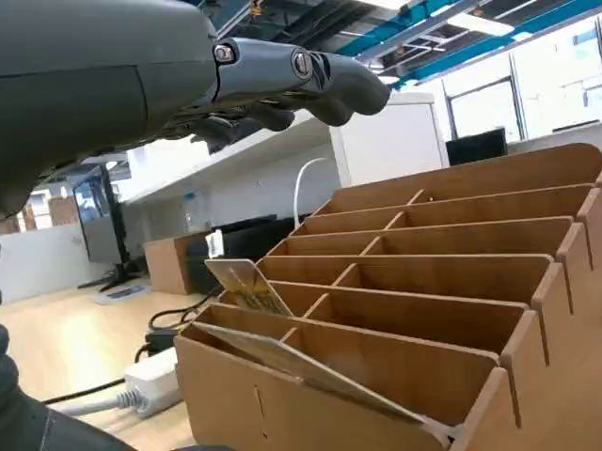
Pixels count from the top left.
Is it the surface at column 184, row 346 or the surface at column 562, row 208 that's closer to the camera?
The surface at column 562, row 208.

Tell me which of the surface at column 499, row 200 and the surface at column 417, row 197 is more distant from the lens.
The surface at column 417, row 197.

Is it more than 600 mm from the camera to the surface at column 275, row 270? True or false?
False.

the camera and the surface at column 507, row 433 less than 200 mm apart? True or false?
True.

